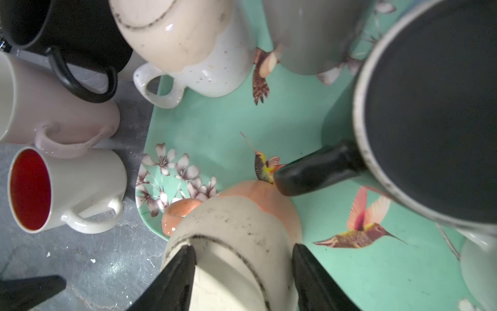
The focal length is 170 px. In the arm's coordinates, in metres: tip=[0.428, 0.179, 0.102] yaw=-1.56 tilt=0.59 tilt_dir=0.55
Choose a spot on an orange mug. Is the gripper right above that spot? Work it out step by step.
Orange mug: at (236, 228)
Where the gripper would land: (241, 253)
Offset right in the image ≈ -0.001 m
Offset up in the image ≈ 0.014 m
Image right, in the arm's axes = (cos(yaw), sin(yaw)) = (cos(-1.56), sin(-1.56)) = (0.011, -1.000)
Image up, in the arm's axes = (-sin(yaw), cos(yaw)) = (1.000, 0.011)
Move = offset right × image right + offset up × image up = -0.001 × (0.011, -1.000) + 0.014 × (1.000, 0.011) = (0.014, 0.001) m
Target = tip + move = (0.428, 0.179) + (0.014, 0.001) = (0.442, 0.180) m
Distance to move = √(0.014² + 0.001²) = 0.014 m
Lined up (within 0.02 m)? 0.014 < 0.02, so yes
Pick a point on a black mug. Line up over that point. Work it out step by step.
Black mug: at (430, 121)
Where the gripper would land: (241, 253)
Offset right in the image ≈ 0.075 m
Offset up in the image ≈ 0.060 m
Image right, in the arm's axes = (cos(yaw), sin(yaw)) = (cos(-1.56), sin(-1.56)) = (0.011, -1.000)
Image up, in the arm's axes = (-sin(yaw), cos(yaw)) = (1.000, 0.011)
Move = offset right × image right + offset up × image up = 0.075 × (0.011, -1.000) + 0.060 × (1.000, 0.011) = (0.061, -0.074) m
Target = tip + move = (0.428, 0.179) + (0.061, -0.074) = (0.489, 0.105) m
Distance to move = √(0.061² + (-0.074)²) = 0.096 m
Lined up to begin with (within 0.02 m)? 0.096 ≥ 0.02, so no
